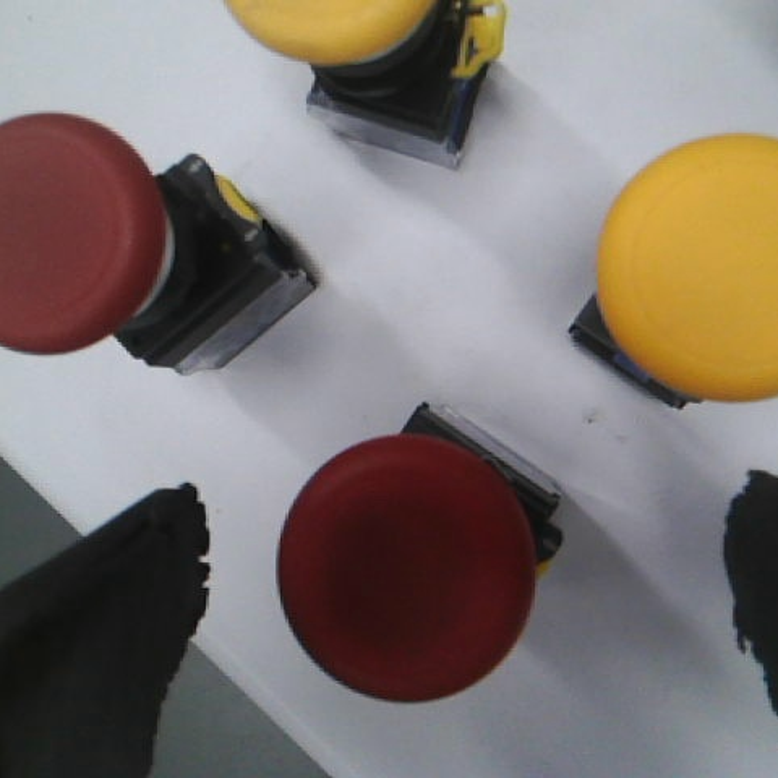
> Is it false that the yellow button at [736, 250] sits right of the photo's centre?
no
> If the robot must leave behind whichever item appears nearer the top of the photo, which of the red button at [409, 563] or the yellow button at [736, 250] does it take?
the red button
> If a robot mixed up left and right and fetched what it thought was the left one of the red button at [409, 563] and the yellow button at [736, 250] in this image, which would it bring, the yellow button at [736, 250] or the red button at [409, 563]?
the yellow button
